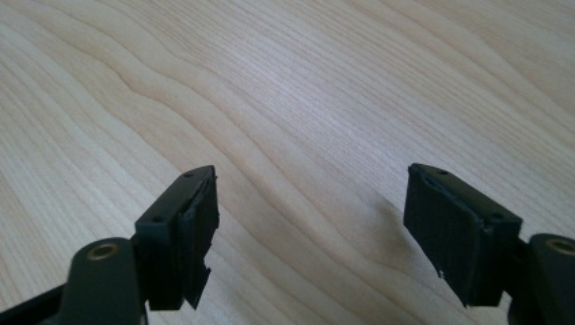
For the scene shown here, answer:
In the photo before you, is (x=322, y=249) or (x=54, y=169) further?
(x=54, y=169)

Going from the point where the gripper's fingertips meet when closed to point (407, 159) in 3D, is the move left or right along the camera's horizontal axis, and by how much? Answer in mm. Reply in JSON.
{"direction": "right", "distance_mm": 41}

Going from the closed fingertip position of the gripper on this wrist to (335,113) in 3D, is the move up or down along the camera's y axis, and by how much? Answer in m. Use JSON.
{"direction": "up", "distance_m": 0.028}

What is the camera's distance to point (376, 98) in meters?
0.132

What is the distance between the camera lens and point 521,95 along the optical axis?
12.6 cm

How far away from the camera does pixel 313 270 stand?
110mm

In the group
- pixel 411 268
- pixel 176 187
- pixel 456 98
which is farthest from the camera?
pixel 456 98

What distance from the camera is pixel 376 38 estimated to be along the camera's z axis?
0.143m

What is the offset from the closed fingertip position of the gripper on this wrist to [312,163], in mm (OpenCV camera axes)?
(2, -6, 12)

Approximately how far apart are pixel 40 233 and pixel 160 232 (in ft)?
0.331

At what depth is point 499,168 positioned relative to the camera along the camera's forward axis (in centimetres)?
11.7

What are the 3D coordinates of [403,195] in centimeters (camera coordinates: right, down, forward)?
(4.6, 1.3, 11.6)

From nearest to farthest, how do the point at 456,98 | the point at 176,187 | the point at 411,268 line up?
the point at 176,187 → the point at 411,268 → the point at 456,98

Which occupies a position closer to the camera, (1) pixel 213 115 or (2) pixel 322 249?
(2) pixel 322 249

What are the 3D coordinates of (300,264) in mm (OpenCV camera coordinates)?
(5, 39, 111)

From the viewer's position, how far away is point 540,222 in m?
0.109

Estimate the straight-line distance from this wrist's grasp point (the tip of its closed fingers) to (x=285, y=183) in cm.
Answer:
1.4

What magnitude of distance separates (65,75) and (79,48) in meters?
0.018

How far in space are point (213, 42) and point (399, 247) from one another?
5.12 inches

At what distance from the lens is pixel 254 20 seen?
0.505 ft

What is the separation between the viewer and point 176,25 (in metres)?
0.158

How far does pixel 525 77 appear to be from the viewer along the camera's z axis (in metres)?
0.128

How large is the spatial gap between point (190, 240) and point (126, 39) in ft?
0.451

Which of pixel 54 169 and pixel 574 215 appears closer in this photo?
pixel 574 215

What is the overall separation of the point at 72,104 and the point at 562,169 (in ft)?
0.720

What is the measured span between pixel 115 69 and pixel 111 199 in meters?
0.070

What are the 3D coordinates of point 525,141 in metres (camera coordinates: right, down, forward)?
(0.097, -0.008, 0.119)
